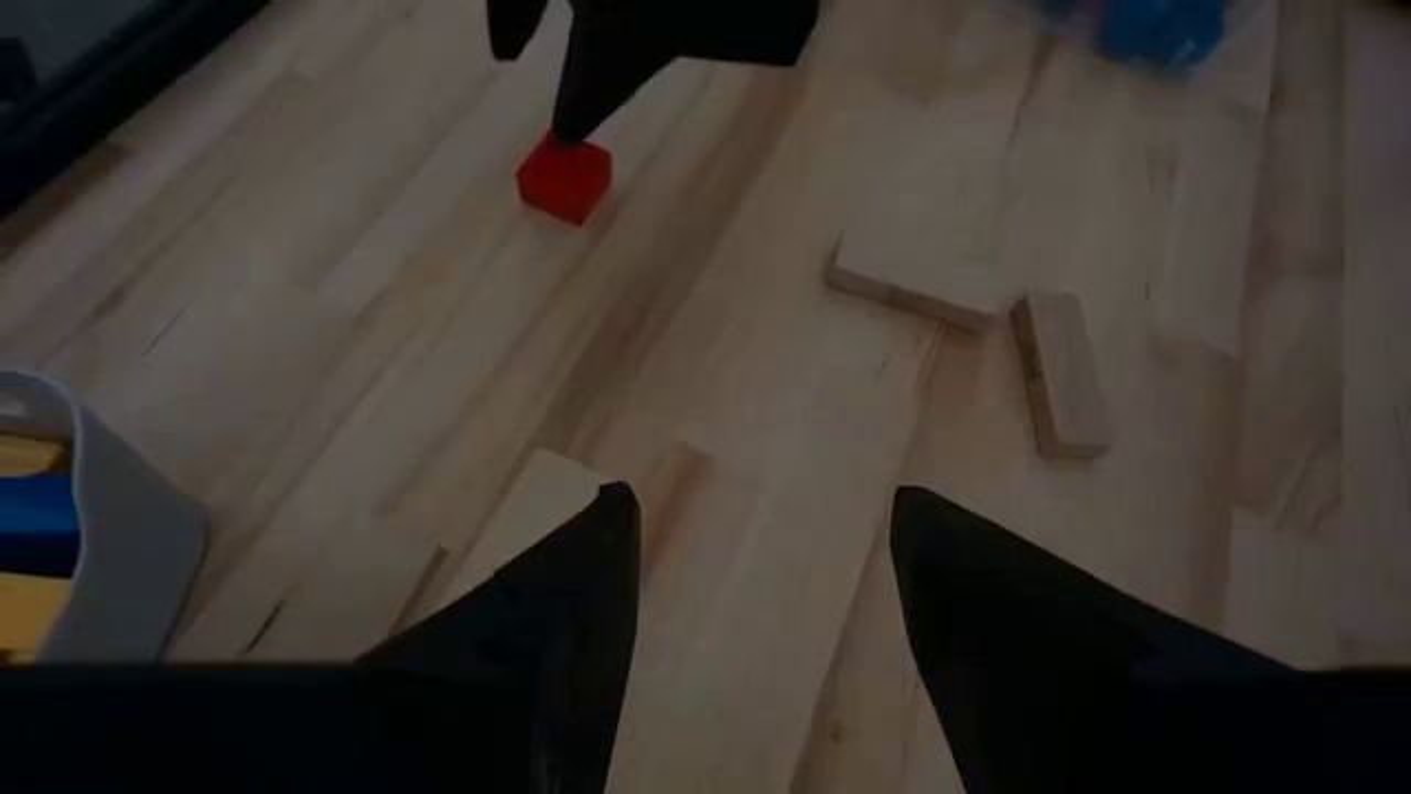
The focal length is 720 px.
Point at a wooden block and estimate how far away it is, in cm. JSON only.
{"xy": [1065, 400], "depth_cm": 30.1}
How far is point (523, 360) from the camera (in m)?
0.30
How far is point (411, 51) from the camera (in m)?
0.37
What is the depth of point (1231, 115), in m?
0.41
